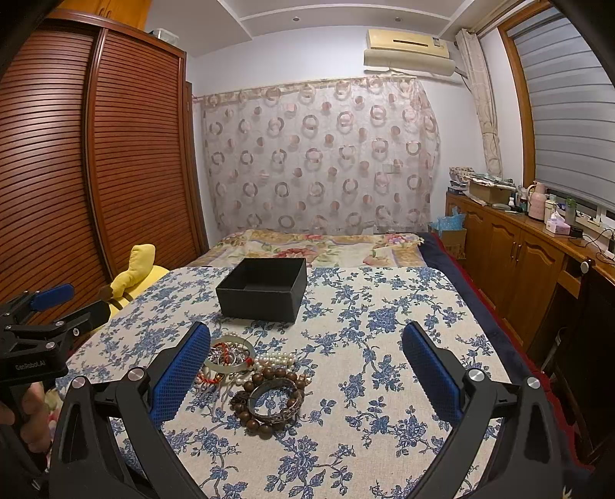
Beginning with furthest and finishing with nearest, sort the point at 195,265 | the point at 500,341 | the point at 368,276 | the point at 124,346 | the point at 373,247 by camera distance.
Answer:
the point at 373,247 → the point at 195,265 → the point at 500,341 → the point at 368,276 → the point at 124,346

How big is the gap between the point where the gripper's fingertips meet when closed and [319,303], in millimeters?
284

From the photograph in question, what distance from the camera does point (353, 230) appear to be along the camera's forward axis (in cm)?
228.1

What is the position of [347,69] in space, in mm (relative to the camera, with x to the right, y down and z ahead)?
(385, -1794, 1680)

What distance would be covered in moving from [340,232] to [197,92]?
2.203 m

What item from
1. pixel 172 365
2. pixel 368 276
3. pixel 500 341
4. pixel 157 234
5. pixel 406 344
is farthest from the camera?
pixel 157 234

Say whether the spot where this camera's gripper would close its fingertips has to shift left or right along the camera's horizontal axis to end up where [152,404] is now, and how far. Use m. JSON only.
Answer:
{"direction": "left", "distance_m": 0.052}

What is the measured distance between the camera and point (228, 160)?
2.151 m

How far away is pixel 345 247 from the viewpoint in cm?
141.1

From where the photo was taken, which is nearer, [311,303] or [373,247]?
[311,303]

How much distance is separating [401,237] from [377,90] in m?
1.438

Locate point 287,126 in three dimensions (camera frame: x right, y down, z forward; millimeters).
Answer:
(-176, -1244, 1970)

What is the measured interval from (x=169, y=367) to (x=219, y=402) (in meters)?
0.205

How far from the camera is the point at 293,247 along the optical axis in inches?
57.96

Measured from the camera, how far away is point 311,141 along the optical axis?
200.5cm

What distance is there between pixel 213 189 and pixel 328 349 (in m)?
2.382

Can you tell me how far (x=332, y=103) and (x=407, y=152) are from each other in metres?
0.828

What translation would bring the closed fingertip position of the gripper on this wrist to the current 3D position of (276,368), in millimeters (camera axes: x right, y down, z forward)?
(-37, 93, 129)

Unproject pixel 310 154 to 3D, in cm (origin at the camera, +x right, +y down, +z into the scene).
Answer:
(3.6, -96.9, 205.5)

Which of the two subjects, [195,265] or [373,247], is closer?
[195,265]

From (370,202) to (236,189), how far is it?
133.3 centimetres

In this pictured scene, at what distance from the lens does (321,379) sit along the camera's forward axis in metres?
0.258

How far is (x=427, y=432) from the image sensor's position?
0.166 m

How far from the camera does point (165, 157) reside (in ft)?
3.536

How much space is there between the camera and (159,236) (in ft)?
3.595

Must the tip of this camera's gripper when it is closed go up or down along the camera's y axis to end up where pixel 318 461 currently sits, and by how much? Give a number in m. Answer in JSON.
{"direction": "down", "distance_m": 0.150}

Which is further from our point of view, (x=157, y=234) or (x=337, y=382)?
(x=157, y=234)
